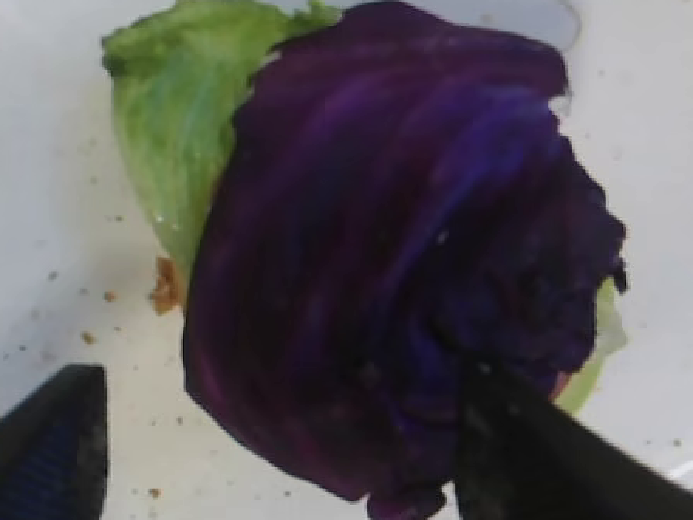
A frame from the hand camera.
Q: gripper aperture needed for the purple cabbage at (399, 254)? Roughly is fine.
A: ~8 centimetres
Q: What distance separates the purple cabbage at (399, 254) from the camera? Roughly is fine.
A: ~13 centimetres
